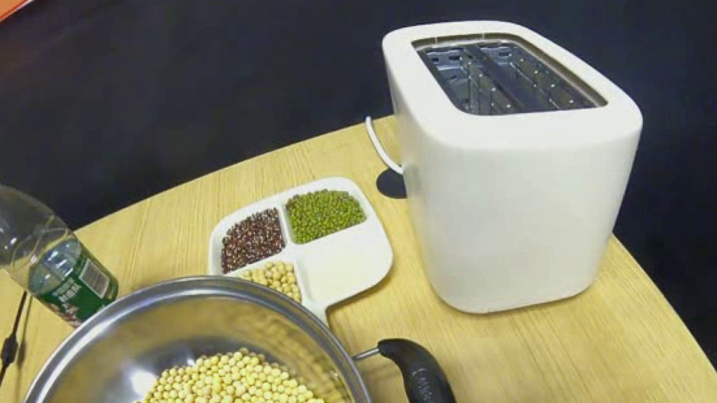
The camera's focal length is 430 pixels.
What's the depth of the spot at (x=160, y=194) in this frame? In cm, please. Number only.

52.3

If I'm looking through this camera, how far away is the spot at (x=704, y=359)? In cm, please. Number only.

18.4

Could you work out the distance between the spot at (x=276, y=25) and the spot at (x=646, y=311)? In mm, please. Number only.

509

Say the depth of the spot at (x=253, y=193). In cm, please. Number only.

45.9

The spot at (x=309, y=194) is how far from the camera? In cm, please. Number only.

40.8

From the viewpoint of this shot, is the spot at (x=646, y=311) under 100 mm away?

no

